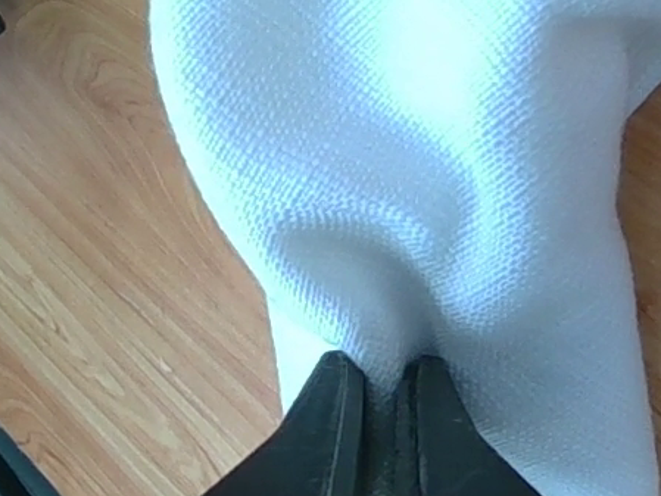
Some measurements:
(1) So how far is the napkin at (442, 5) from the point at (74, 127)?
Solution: Measured in 3D, the distance from the napkin at (442, 5) to the point at (74, 127) is 15.2 centimetres.
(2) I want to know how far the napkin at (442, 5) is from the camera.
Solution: The distance between the lens and the napkin at (442, 5) is 12.0 centimetres.
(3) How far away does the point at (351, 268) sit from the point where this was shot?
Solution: The distance from the camera to the point at (351, 268) comes out to 13.0 centimetres.
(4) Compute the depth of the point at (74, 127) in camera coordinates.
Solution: The point at (74, 127) has a depth from the camera of 24.9 centimetres.
